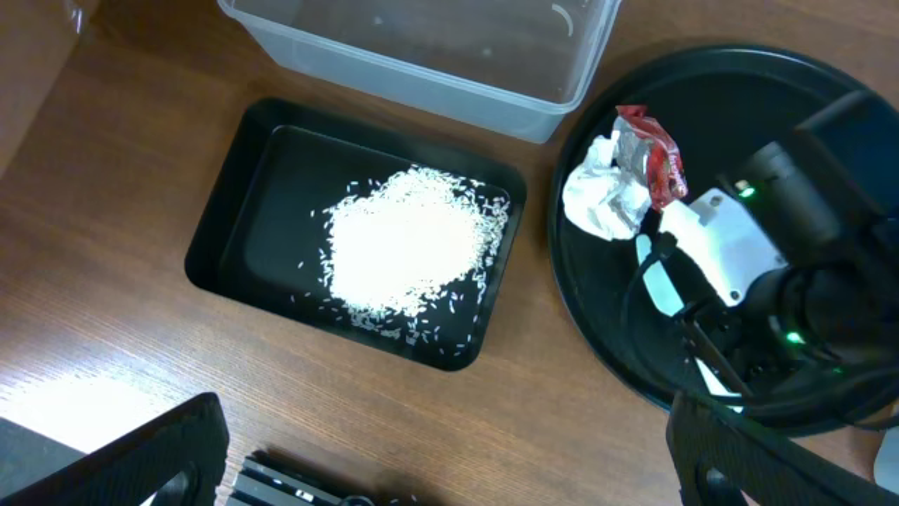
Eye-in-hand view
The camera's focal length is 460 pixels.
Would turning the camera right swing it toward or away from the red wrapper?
toward
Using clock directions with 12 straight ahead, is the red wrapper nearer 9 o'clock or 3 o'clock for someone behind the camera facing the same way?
3 o'clock
